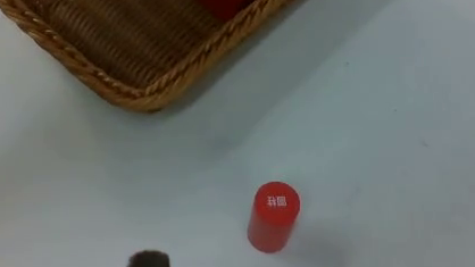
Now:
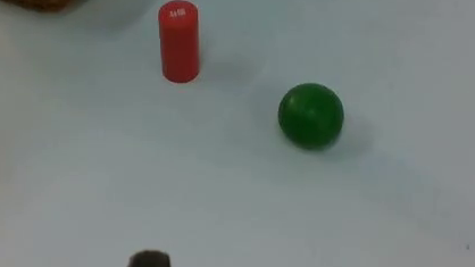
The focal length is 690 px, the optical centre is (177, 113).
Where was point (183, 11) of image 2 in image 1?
[283, 201]
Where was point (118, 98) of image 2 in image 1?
[194, 253]
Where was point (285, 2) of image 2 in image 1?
[405, 167]
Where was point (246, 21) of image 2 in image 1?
[354, 181]
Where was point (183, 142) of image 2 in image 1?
out of view
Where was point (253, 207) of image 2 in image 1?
out of view
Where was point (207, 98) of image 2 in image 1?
out of view
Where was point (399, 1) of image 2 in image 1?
out of view
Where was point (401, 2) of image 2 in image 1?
out of view
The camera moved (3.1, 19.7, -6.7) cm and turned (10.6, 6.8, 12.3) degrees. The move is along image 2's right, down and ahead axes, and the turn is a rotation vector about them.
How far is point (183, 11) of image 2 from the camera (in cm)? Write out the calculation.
In image 1: (283, 201)
Lens distortion: small
With the camera's turn undone = (283, 201) rotated by (-10.6, -6.8, -12.3) degrees = (234, 316)
Shift in y = 316 - 11 = 305 px
Pixels from centre = 316 - 113 = 203 px
Depth = (focal length · move down - pixels from centre · move ahead) / shift = (690 · 19.7 - 203 · (-6.7)) / 305 = (13593 - (-1360.1)) / 305 = 14953.1 / 305 = 49.0 cm
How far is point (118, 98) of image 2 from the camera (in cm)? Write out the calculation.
In image 1: (194, 253)
Lens distortion: small
With the camera's turn undone = (194, 253) rotated by (-10.6, -6.8, -12.3) degrees = (156, 394)
Shift in y = 394 - 98 = 296 px
Pixels from centre = 394 - 113 = 281 px
Depth = (focal length · move down - pixels from centre · move ahead) / shift = (690 · 19.7 - 281 · (-6.7)) / 296 = (13593 - (-1882.7)) / 296 = 15475.7 / 296 = 52.3 cm
